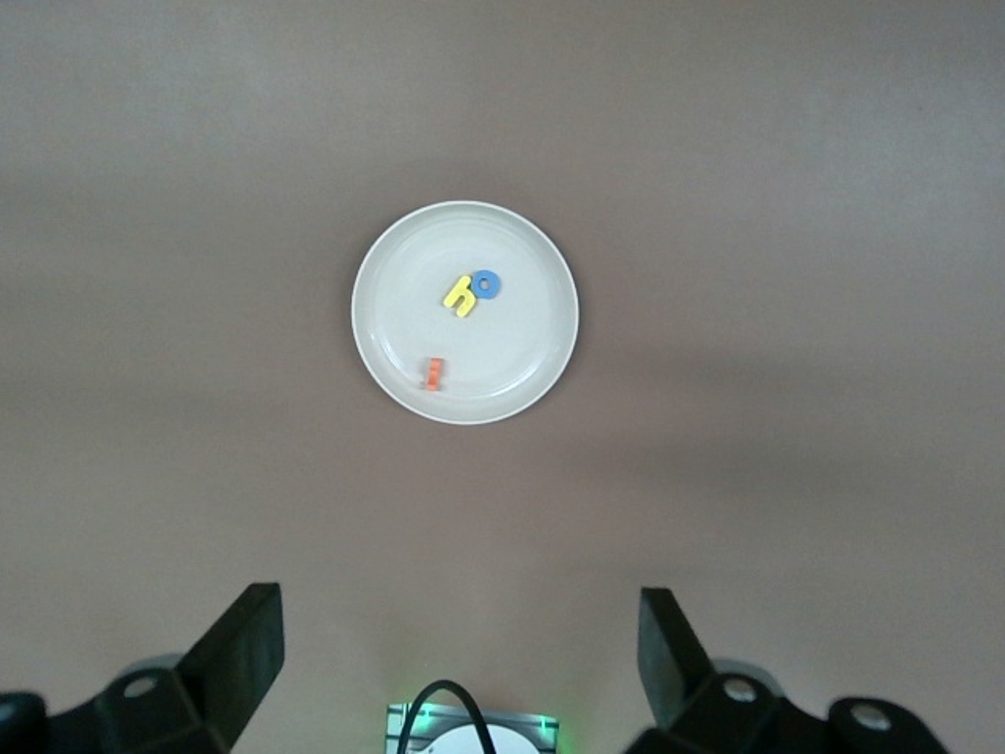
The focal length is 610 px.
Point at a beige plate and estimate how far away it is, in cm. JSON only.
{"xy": [518, 354], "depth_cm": 56.2}
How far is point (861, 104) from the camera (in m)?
0.51
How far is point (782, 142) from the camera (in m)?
0.51
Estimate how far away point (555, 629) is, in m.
0.65
